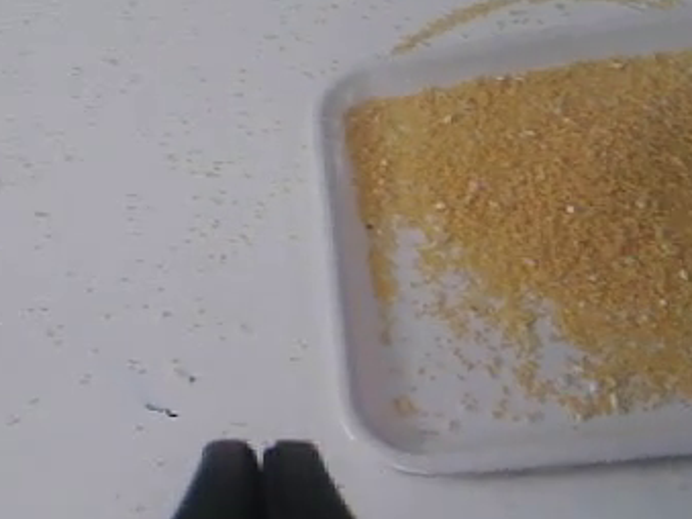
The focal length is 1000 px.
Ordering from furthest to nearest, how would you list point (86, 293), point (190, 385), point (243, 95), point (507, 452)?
point (243, 95) → point (86, 293) → point (190, 385) → point (507, 452)

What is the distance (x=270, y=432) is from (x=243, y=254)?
81 mm

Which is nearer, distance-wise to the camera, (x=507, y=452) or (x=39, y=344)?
(x=507, y=452)

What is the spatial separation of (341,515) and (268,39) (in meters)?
0.408

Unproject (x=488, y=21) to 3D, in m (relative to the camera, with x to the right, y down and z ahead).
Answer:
(0.065, -0.109, 0.471)

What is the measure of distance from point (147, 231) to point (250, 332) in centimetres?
7.0

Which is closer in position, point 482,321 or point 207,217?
point 482,321

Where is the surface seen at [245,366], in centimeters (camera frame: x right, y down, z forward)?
(-3.8, 4.1, 38.2)

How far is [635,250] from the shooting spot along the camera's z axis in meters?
0.388

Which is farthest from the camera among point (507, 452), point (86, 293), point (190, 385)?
point (86, 293)

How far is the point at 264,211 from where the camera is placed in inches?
16.68

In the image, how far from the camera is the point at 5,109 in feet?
1.564

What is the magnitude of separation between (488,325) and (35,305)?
7.23 inches

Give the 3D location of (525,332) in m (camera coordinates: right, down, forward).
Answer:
(0.065, 0.026, 0.376)

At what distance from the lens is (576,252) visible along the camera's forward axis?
0.390m

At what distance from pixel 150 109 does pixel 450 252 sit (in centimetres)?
16.3

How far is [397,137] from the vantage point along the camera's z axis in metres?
0.434

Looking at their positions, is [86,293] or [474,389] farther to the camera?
[86,293]

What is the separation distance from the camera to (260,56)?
0.476 meters

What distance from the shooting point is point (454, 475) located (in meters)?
0.351

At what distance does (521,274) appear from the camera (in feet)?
1.276

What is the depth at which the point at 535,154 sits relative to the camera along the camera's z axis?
1.370 feet

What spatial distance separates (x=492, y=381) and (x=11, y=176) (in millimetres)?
237
